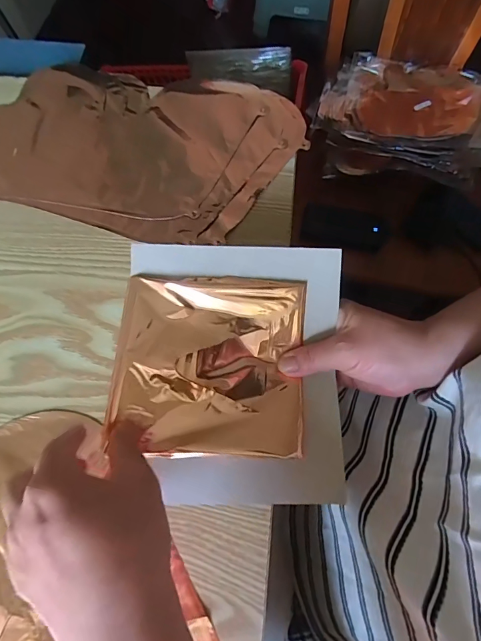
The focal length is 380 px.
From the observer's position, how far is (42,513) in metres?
0.199

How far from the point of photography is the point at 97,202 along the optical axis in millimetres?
395

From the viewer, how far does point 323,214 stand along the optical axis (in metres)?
0.725

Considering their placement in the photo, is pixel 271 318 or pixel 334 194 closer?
pixel 271 318

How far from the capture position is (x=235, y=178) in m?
0.395

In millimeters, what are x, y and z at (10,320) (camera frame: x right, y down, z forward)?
(-208, -1, 357)

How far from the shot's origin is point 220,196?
38.7 centimetres

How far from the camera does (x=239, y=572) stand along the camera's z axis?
28.6 centimetres

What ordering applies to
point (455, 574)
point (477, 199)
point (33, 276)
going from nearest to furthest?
point (455, 574), point (33, 276), point (477, 199)

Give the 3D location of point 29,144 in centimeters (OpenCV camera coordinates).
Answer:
(-24.0, -20.2, 43.8)

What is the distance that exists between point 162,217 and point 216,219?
2.15 inches

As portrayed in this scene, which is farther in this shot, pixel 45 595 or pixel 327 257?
pixel 327 257

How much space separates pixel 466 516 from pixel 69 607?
206 mm

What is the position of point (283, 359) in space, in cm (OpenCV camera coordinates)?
(3.5, 3.0, 30.2)

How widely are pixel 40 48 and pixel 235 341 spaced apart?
19.77 inches

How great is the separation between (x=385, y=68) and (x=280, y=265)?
0.709 m

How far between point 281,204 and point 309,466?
0.246m

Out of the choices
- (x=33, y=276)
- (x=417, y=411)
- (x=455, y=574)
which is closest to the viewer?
(x=455, y=574)

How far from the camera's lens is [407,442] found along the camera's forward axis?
1.020ft

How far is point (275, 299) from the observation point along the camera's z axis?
0.297 meters

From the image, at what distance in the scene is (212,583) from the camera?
28.4 centimetres

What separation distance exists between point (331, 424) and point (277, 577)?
0.757 ft

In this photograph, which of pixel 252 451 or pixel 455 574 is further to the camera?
pixel 252 451
